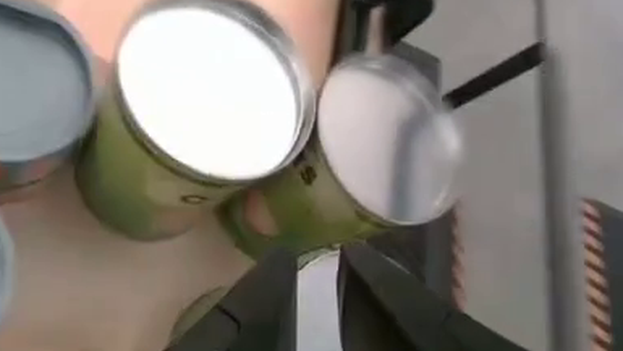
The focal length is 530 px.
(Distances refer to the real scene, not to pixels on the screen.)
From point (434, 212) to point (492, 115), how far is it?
6.355 ft

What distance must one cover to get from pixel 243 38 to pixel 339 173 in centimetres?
6.0

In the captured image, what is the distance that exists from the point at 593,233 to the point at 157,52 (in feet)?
7.422

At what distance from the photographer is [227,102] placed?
0.588ft

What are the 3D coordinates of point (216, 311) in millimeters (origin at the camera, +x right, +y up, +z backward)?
(-13, -19, -71)

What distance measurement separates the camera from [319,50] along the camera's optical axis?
1.269 ft

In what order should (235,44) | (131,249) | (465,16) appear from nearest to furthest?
1. (235,44)
2. (131,249)
3. (465,16)

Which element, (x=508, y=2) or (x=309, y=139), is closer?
(x=309, y=139)

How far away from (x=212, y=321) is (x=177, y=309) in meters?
0.190

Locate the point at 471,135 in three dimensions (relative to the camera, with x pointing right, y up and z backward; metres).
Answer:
(0.567, 0.144, -1.922)

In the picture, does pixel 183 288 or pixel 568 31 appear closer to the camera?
pixel 183 288

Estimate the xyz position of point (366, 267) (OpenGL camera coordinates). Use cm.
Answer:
(0.9, -1.6, -9.0)

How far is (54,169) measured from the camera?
19.8 centimetres

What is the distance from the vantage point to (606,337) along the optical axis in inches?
76.50

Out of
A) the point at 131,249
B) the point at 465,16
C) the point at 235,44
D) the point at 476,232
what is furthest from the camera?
the point at 465,16

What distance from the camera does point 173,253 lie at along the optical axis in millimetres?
252

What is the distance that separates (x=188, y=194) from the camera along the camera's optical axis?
0.181 meters

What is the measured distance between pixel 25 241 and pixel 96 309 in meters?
0.043

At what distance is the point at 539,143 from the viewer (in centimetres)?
212.5

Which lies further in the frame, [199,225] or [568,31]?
[568,31]

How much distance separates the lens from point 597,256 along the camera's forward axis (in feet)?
6.814

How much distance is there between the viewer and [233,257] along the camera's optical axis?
266 millimetres

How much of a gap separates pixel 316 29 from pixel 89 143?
0.232 metres
